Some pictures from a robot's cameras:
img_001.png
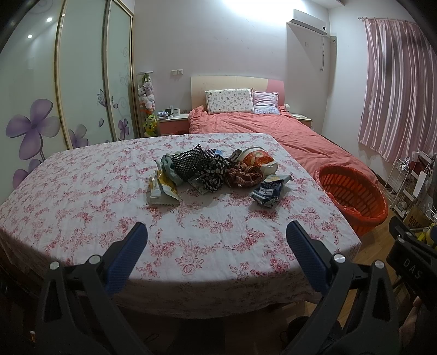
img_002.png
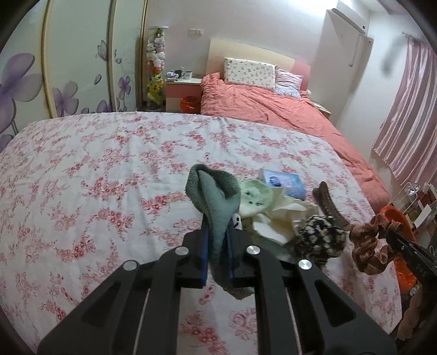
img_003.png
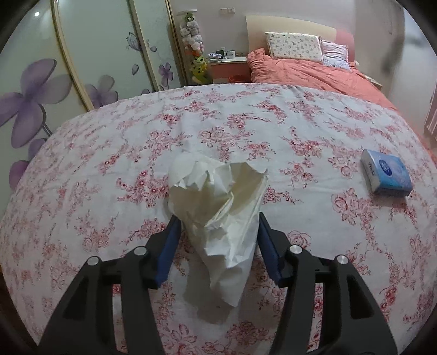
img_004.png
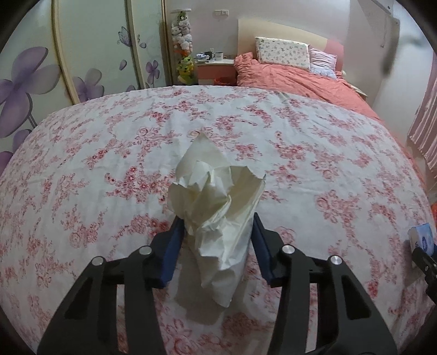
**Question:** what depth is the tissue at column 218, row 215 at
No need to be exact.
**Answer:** ~9 centimeters

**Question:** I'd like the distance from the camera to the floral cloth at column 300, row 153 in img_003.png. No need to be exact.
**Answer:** ~17 centimeters

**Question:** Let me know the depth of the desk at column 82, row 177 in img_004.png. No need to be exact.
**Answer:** ~16 centimeters

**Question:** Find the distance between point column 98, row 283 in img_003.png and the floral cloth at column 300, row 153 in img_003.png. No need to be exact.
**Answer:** ~20 centimeters

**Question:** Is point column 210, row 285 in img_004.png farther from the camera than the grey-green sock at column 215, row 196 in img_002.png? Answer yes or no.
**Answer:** no

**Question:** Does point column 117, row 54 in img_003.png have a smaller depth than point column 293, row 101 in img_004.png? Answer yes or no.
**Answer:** no

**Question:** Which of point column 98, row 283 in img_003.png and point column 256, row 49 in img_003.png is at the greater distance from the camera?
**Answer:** point column 256, row 49 in img_003.png

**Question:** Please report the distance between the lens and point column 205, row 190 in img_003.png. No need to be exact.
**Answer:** ~10 centimeters

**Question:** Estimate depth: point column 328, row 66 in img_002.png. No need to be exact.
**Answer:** ~179 centimeters

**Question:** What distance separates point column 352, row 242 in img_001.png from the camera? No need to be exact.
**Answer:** ~22 centimeters

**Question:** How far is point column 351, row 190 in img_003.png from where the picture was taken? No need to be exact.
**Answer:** ~13 centimeters

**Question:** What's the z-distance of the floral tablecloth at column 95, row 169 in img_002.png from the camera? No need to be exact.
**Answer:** ~23 centimeters

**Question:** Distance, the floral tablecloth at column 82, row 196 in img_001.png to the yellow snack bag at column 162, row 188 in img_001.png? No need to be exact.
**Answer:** ~23 centimeters

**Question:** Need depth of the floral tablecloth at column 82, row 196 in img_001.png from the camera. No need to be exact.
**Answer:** ~32 centimeters

